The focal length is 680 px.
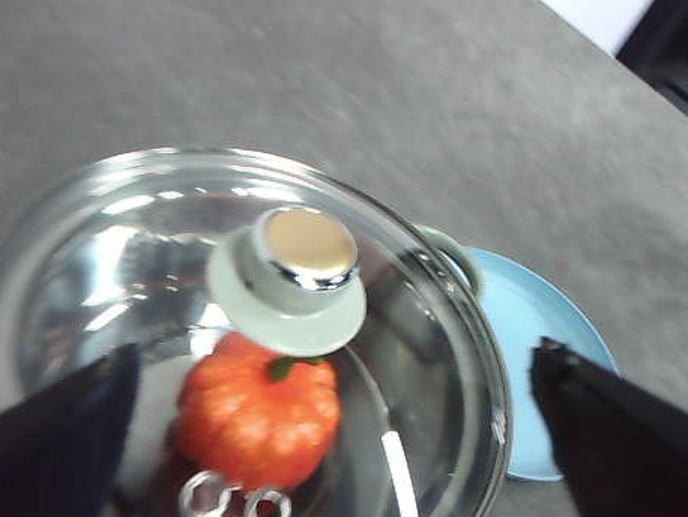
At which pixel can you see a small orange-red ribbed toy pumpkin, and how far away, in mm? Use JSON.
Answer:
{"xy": [257, 414], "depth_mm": 327}

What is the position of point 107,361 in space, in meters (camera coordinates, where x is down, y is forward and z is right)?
(0.018, 0.120, -0.041)

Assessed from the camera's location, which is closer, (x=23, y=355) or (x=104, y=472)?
(x=104, y=472)

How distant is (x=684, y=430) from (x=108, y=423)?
0.292ft

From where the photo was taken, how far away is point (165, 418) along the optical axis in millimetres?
378

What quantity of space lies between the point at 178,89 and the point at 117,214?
12.68 inches

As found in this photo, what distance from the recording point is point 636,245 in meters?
0.72

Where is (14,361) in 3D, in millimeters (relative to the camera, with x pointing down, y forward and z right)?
(41, 277, -133)

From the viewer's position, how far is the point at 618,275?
67.3cm

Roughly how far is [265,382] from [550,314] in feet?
1.10

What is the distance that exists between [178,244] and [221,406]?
0.11 metres

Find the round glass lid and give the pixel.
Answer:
(146,256)

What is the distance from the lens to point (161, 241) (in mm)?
379

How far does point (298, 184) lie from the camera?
0.40 metres

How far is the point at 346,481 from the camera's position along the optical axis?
14.98 inches

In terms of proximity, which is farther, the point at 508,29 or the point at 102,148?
the point at 508,29

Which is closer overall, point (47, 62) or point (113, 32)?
point (47, 62)

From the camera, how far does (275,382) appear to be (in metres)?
0.34

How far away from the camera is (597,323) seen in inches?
24.23
